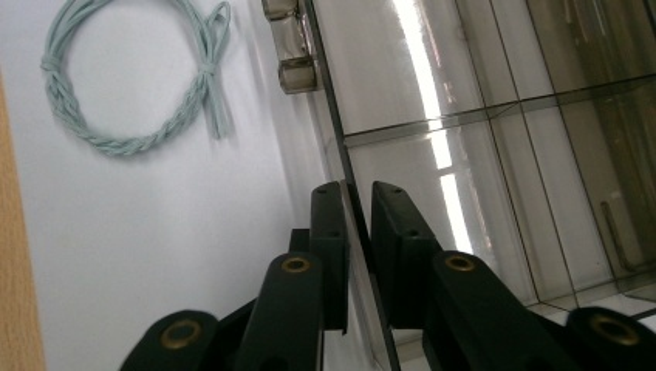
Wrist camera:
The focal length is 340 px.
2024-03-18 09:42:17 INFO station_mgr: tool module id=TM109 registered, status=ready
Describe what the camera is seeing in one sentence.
A black gripper straddles the edge of a see-through, smoky plastic compartment box, with a loop of braided cord lying on a white surface to the left.
For this image, determine the depth of pixel (536, 45). In millimetres, please.
approx. 142 millimeters
How far does the point located at (290, 47) lie from the point of view of this shot in millimetres?
approx. 105 millimeters
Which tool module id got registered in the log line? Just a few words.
Tool module TM109
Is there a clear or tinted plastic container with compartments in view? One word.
Yes
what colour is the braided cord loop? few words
Pale blue-green
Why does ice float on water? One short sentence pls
Ice is less dense than liquid water.
Q: distance between the point located at (290, 47) and pixel (153, 251) in millimetres?
approx. 80 millimeters
Say the depth of pixel (590, 249). In millimetres, please.
approx. 125 millimeters
